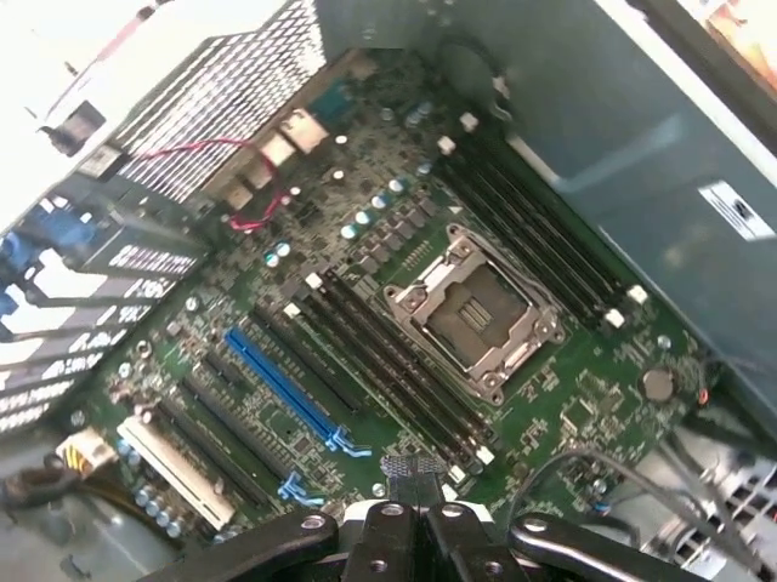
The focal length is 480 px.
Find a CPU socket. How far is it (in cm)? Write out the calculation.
Position in the image: (474, 309)
Edges: (429, 266), (526, 359)
Apparent size = sqrt((526 - 429)^2 + (359 - 266)^2) = 134 px
True size: about 8.5 cm
Depth = focal length * true size / apparent size = 480 * 8.5 / 134 = 30.4 cm
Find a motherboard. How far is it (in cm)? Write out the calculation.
Position in the image: (421, 306)
Edges: (199, 537), (554, 194)
Apparent size = sqrt((554 - 199)^2 + (537 - 194)^2) = 494 px
True size: about 31.5 cm
Depth = focal length * true size / apparent size = 480 * 31.5 / 494 = 30.6 cm
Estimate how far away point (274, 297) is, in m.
0.304
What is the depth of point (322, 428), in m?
0.293
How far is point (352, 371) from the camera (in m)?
0.282
